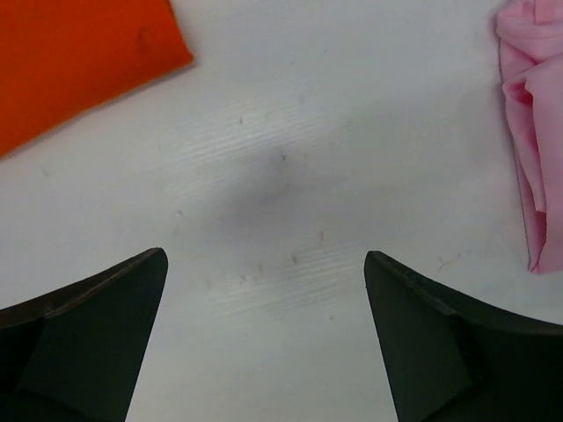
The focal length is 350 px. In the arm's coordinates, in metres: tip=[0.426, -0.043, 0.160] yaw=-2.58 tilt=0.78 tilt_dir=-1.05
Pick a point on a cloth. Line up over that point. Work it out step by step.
Cloth: at (73, 54)
Going straight down, the gripper lands at: (266, 220)
Gap right in the image ≈ -0.133 m
Gap up in the image ≈ 0.120 m
Image right, in the arm's axes = (cos(yaw), sin(yaw)) = (cos(-2.58), sin(-2.58)) = (-0.846, -0.533)
Image up, in the arm's axes = (-sin(yaw), cos(yaw)) = (0.533, -0.846)
Move = gap right * image right + gap up * image up = -0.133 * (-0.846, -0.533) + 0.120 * (0.533, -0.846) = (0.176, -0.031) m
New position = tip + move = (0.426, -0.043) + (0.176, -0.031) = (0.602, -0.074) m
Length of the move = sqrt(0.176^2 + (-0.031)^2) = 0.179 m
Lined up before the move (within 0.02 m)? 0.179 >= 0.02, so no
